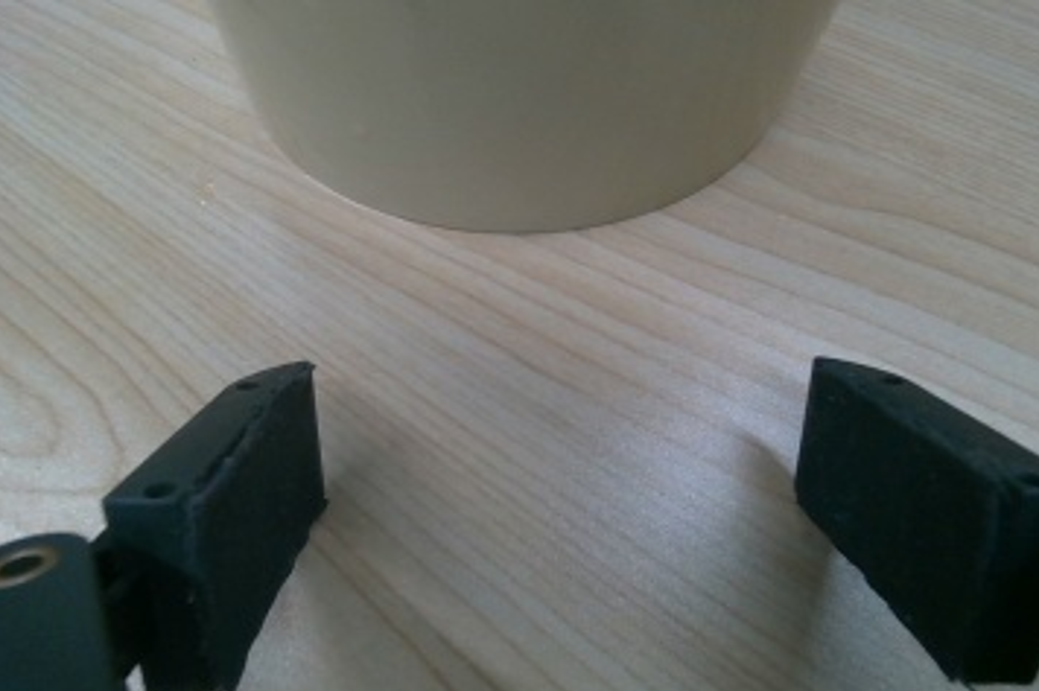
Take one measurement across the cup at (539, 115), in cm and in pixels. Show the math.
Actual size ~ 10.5 cm
Edges: (261, 115), (774, 115)
Size in pixels = 774 - 261 = 513 px
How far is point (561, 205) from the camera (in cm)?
12.1
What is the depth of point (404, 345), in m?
0.115
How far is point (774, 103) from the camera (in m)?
0.129
